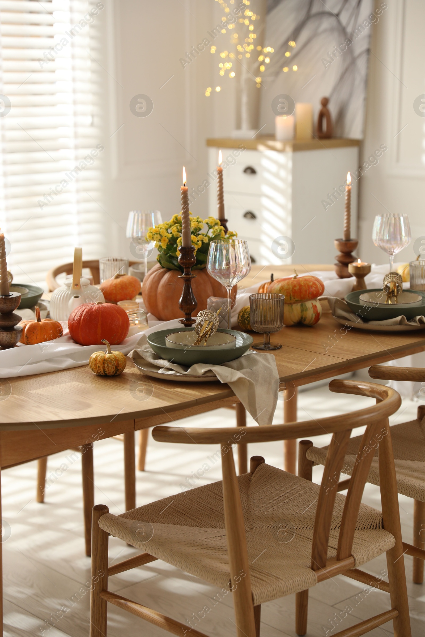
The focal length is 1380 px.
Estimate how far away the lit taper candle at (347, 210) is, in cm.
356.1
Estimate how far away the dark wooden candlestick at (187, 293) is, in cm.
319.7
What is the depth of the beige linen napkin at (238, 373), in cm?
292.2
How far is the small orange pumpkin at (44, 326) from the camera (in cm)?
316.3
